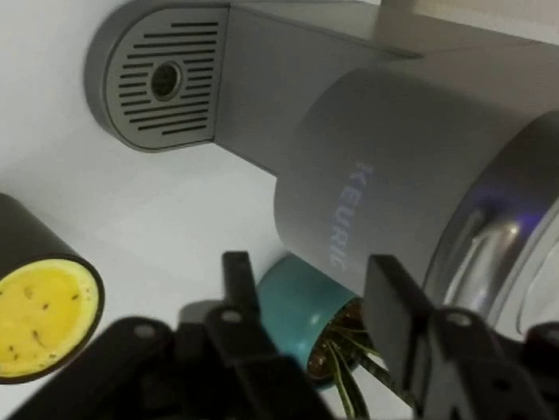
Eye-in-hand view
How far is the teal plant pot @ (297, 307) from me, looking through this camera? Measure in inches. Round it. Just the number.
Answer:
24
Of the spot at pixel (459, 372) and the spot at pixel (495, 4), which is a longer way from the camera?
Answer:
spot at pixel (495, 4)
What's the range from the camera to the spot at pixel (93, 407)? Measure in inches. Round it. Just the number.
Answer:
4
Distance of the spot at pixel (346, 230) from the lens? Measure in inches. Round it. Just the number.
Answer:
11
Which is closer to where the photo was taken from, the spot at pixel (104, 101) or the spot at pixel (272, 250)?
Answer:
spot at pixel (104, 101)
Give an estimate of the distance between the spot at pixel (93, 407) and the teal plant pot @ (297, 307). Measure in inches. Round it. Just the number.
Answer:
20
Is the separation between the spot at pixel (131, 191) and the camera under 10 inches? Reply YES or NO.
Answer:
NO
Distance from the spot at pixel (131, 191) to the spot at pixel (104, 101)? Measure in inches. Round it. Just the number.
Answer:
4
